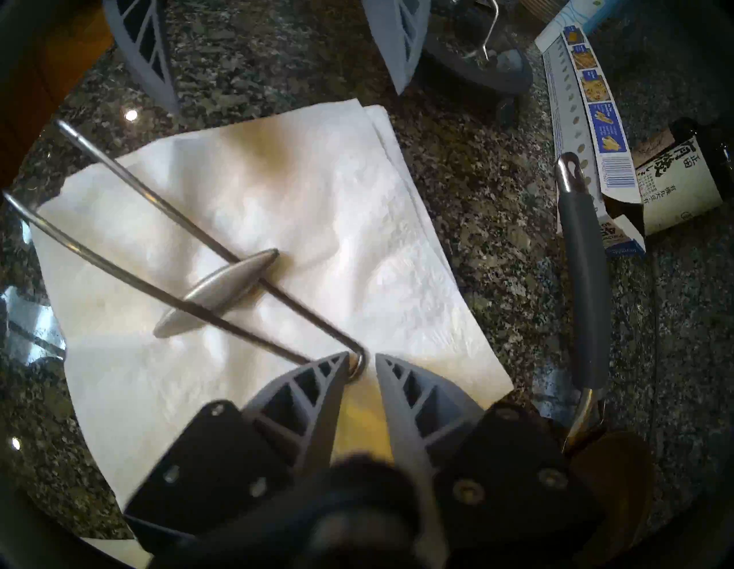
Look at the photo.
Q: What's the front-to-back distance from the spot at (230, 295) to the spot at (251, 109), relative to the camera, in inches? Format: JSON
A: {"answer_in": 3.0}
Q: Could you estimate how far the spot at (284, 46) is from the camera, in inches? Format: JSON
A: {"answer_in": 7.9}
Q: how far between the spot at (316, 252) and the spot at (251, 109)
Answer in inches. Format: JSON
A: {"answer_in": 5.2}
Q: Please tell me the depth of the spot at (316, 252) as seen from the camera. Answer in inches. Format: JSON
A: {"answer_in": 4.7}
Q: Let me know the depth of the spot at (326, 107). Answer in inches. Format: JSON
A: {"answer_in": 5.3}
